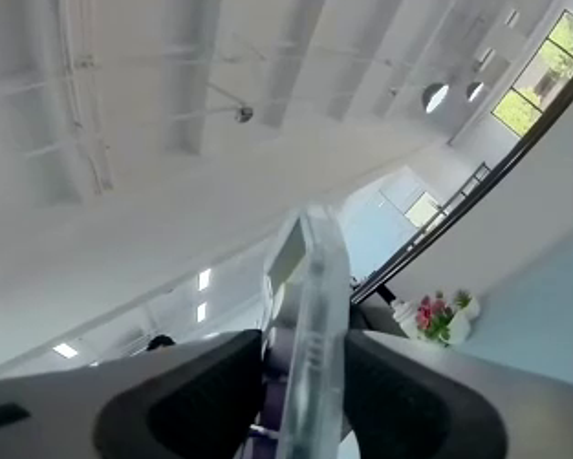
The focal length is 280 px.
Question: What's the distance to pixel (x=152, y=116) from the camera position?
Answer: approximately 2.46 metres

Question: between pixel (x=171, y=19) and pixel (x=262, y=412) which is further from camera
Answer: pixel (x=171, y=19)

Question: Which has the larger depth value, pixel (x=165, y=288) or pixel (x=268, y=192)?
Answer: pixel (x=268, y=192)

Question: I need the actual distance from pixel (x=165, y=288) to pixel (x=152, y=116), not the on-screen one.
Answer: approximately 1.66 metres

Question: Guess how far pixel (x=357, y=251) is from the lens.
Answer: approximately 5.17 metres

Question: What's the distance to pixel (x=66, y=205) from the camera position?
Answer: approximately 2.39 metres

